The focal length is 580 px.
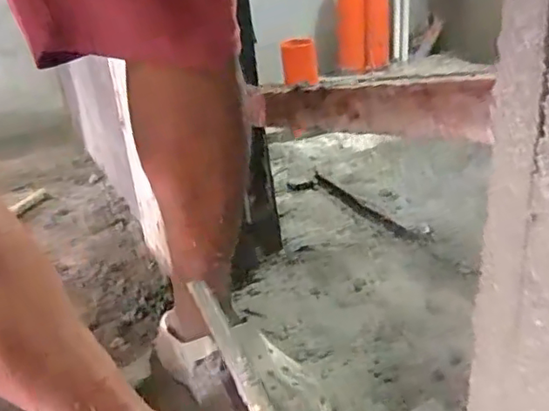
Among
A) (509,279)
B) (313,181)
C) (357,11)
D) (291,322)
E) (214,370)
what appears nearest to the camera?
(509,279)

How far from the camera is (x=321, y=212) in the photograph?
1.086 metres

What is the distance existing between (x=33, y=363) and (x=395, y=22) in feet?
6.606

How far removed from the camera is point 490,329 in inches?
10.12

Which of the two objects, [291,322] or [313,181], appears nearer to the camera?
[291,322]

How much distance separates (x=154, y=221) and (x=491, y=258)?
0.710m

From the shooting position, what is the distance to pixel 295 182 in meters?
1.233

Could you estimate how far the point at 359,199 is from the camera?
1.074m

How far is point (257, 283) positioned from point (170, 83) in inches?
16.76

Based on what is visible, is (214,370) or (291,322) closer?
(214,370)

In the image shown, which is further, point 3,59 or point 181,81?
point 3,59

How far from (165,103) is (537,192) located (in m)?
0.391

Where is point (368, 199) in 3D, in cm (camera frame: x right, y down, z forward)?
(17.1, -1.0, 106.1)

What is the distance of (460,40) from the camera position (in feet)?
6.954

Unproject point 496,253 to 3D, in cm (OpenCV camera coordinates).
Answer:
(9.0, 2.0, 23.7)

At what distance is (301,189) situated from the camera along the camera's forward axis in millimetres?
1176

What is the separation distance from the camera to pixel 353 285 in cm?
85.5

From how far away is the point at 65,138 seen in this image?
1.618 meters

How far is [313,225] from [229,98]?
56.8 centimetres

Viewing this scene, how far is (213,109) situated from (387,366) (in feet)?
1.207

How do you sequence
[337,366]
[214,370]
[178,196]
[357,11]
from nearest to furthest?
[214,370] < [178,196] < [337,366] < [357,11]

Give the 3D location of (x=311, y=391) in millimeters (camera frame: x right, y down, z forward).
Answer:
(38, 193, 602)

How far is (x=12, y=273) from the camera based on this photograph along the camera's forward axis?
1.105ft
